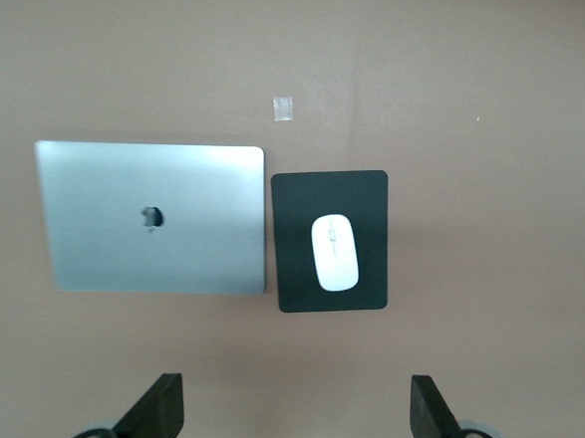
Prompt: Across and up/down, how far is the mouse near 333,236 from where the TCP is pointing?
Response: right: 3 centimetres, then up: 3 centimetres

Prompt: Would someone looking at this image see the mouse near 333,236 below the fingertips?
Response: no

